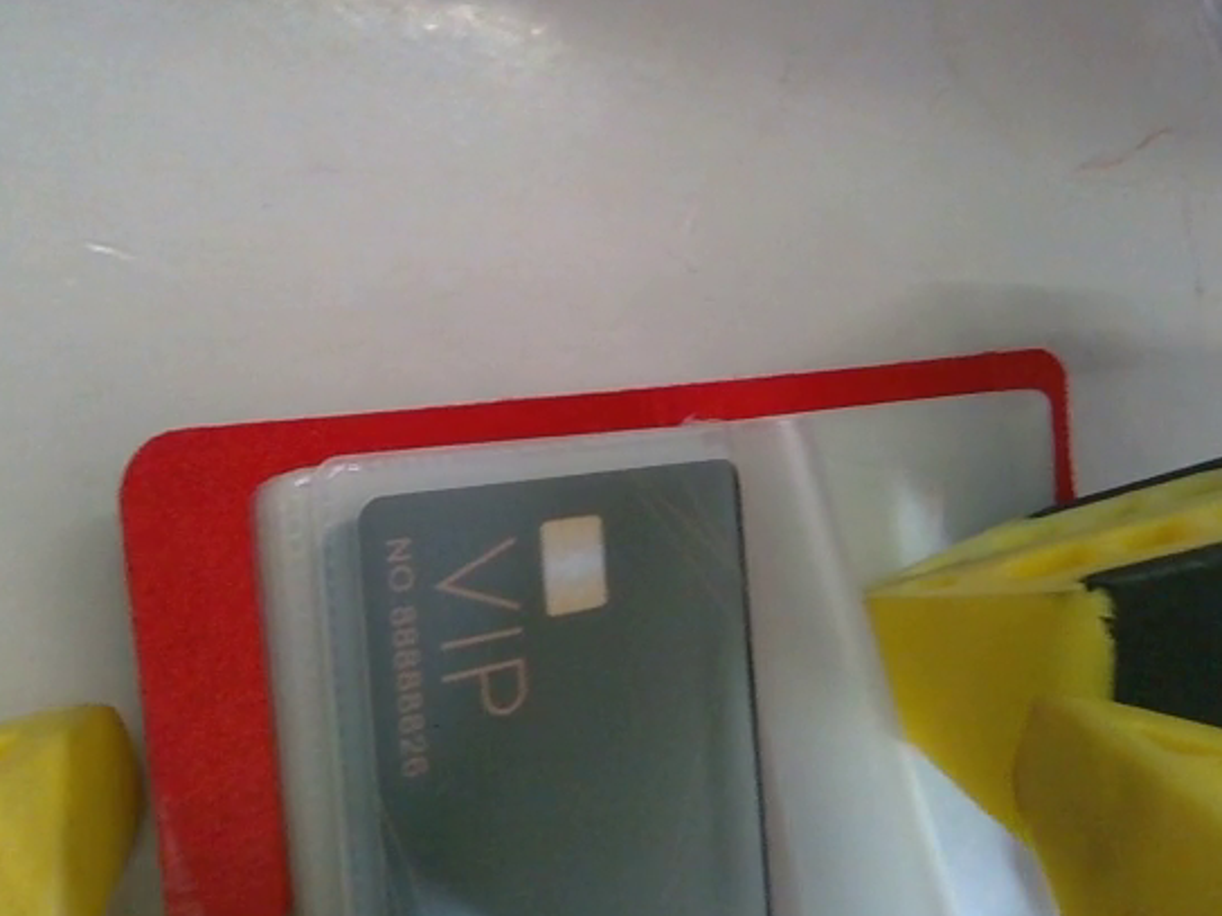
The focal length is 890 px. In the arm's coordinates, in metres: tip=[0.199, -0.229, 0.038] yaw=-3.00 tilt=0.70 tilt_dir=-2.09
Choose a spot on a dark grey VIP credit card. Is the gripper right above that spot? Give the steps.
Dark grey VIP credit card: at (563, 710)
Going straight down, the gripper lands at: (537, 728)
Error right in the picture ~ 0.003 m
Error up in the picture ~ 0.002 m
Picture right, in the arm's axes = (cos(yaw), sin(yaw)) = (cos(-3.00), sin(-3.00)) = (-0.990, -0.141)
Picture up, in the arm's axes = (-sin(yaw), cos(yaw)) = (0.141, -0.990)
Move = error right * picture right + error up * picture up = 0.003 * (-0.990, -0.141) + 0.002 * (0.141, -0.990) = (-0.003, -0.002) m
Target = tip + move = (0.199, -0.229) + (-0.003, -0.002) = (0.196, -0.231) m
Length of the move = sqrt((-0.003)**2 + (-0.002)**2) = 0.004 m
Lined up (within 0.02 m)? 0.004 < 0.02, so yes
